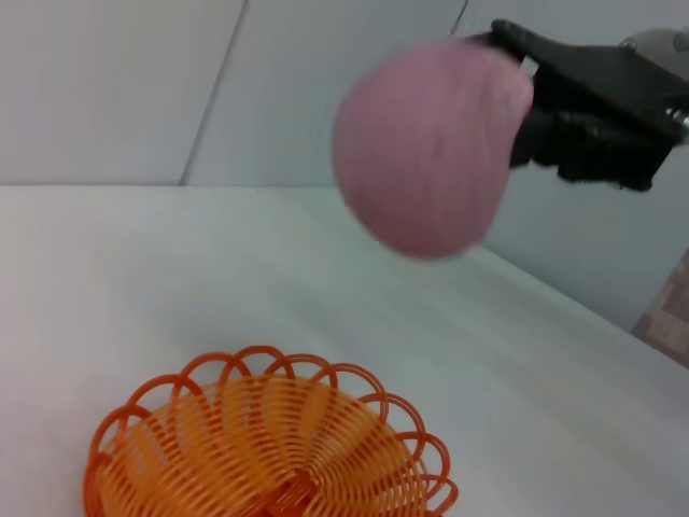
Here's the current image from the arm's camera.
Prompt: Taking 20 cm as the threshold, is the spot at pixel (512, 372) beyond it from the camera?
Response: yes

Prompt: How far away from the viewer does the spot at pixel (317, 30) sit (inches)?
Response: 23.0 in

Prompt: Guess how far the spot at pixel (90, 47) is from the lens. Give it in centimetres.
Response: 43.0 cm

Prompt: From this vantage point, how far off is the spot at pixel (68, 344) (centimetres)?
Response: 32.5 cm

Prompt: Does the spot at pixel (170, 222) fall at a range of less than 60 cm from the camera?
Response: yes

